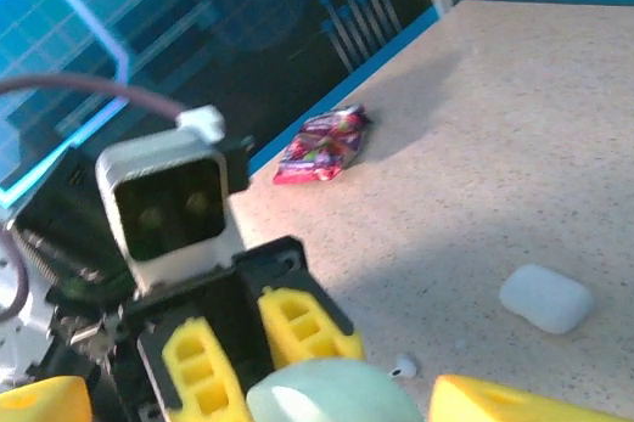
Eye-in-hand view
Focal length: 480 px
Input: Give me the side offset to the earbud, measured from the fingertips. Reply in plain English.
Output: 0.12 m right, more or less.
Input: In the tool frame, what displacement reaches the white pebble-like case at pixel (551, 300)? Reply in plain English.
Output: Move 0.22 m right, 0.13 m down and 0.22 m forward.
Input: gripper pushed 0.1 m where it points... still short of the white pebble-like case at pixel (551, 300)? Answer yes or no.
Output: Yes
